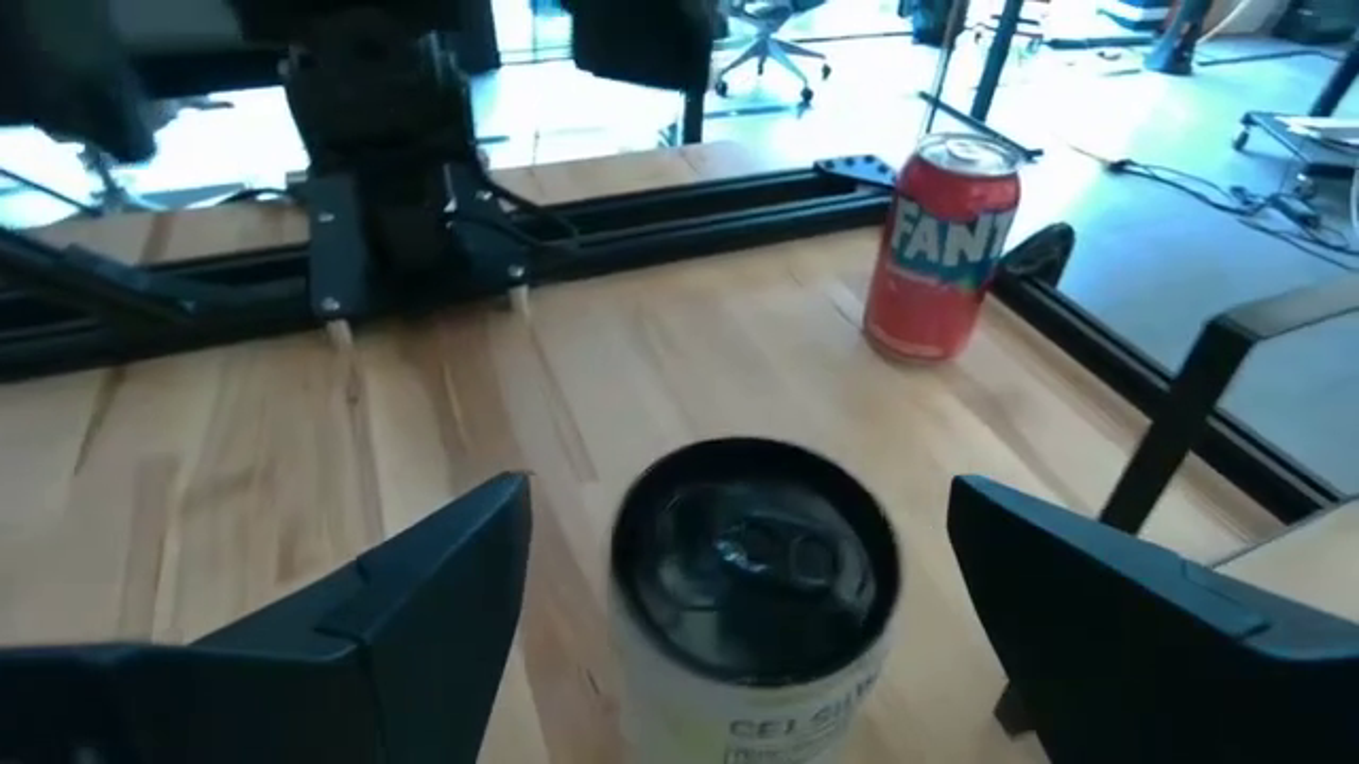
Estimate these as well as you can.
From this photo, how wide is the red can at (956, 202)?
1) 6.4 cm
2) 9.1 cm
3) 4.5 cm
Answer: 1)
The tall light-coloured can at (733, 650) and the red can at (956, 202): which one is nearer to the camera?
1) the red can
2) the tall light-coloured can
Answer: 2)
real length of the red can at (956, 202)?
1) 3.8 cm
2) 12.7 cm
3) 6.9 cm
4) 2.1 cm
Answer: 2)
